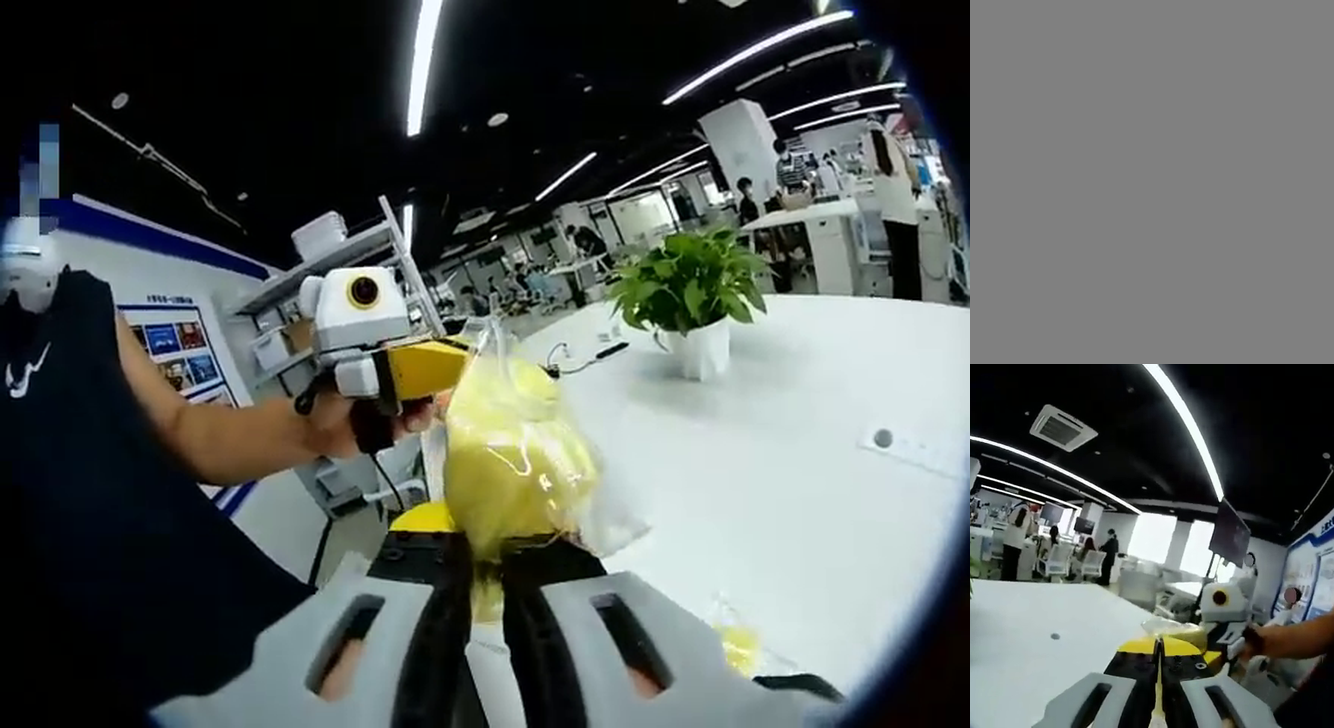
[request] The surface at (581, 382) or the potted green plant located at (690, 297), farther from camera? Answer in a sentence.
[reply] Of the surface at (581, 382) and the potted green plant located at (690, 297), the camera is farther from the surface at (581, 382).
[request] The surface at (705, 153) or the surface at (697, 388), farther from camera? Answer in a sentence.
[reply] Of the surface at (705, 153) and the surface at (697, 388), the camera is farther from the surface at (705, 153).
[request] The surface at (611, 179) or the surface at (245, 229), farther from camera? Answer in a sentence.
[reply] Of the surface at (611, 179) and the surface at (245, 229), the camera is farther from the surface at (611, 179).
